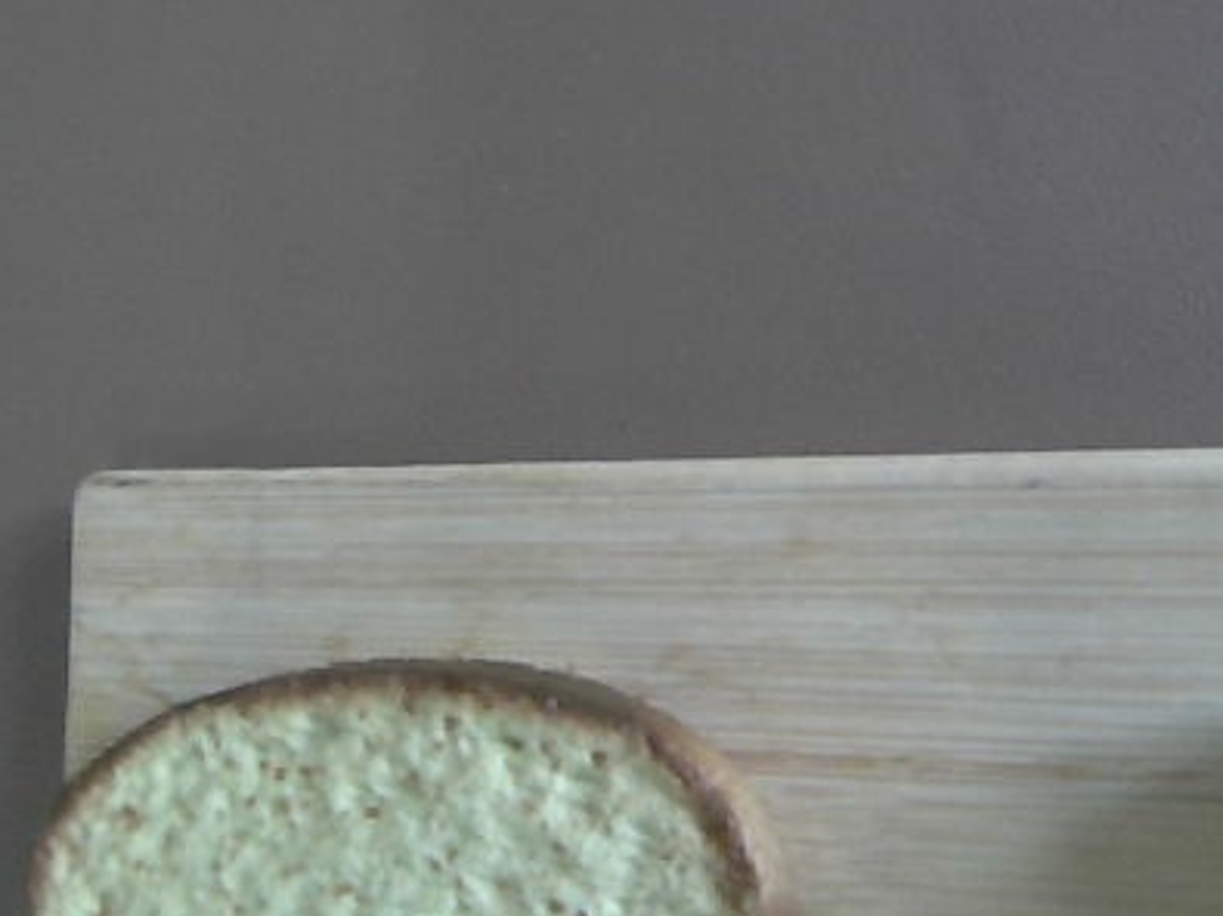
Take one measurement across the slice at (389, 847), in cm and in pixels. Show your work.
Actual size ≈ 10.3 cm
Endpoints: (38, 847), (772, 847)
Apparent size = 772 - 38 = 734 px
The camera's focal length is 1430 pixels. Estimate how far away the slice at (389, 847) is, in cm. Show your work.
Distance from the camera = focal length × actual size / apparent size = 1430 × 10.3 / 734 = 20.1 cm
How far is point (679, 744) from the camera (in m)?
0.183
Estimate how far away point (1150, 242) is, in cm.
20.3
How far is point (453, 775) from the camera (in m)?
0.186
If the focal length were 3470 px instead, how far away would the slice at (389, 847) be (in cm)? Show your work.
Distance from the camera = focal length × actual size / apparent size = 3470 × 10.3 / 734 = 48.7 cm
